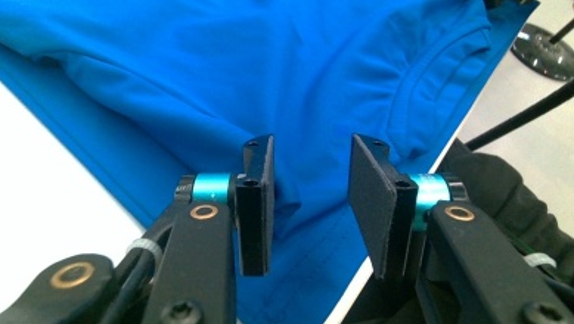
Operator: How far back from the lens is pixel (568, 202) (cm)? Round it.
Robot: 110 cm.
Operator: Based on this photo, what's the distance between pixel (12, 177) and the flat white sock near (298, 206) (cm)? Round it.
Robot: Not in the image.
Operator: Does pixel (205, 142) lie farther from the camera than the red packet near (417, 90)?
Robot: Not found.
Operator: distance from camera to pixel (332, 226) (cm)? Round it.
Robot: 13 cm.
